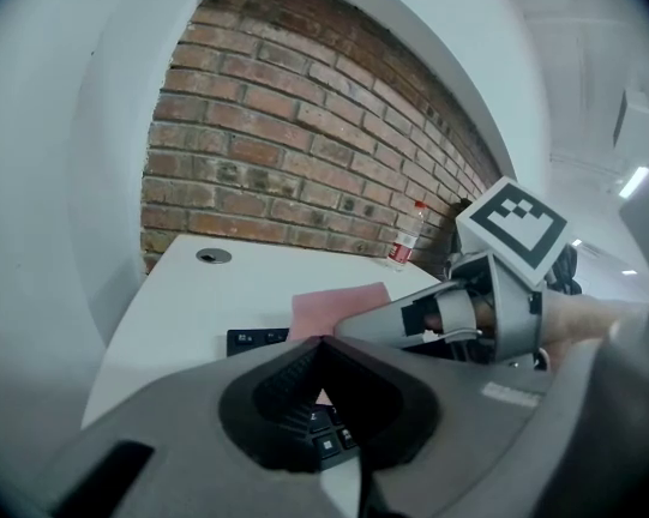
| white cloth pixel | Can't see any white cloth |
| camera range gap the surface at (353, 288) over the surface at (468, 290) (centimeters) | 6.6 |
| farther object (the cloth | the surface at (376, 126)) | surface at (376, 126) |
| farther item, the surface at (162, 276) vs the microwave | Not found |
